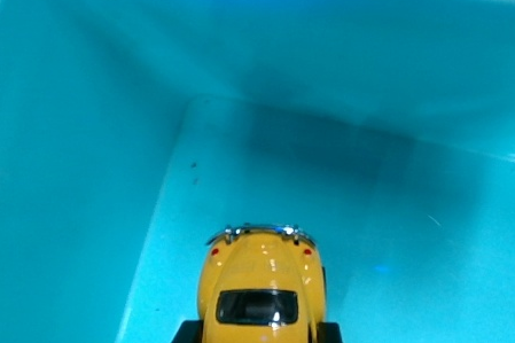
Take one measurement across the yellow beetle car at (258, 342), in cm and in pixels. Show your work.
Actual size ≈ 3.6 cm
Edges: (203, 342), (317, 342)
Size in pixels = 317 − 203 = 114 px
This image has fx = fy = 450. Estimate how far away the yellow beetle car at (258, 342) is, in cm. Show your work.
Depth = focal length × actual size / size in pixels = 450 × 3.6 / 114 = 14.2 cm
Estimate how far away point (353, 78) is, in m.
0.163
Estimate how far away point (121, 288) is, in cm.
20.0
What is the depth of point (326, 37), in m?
0.143
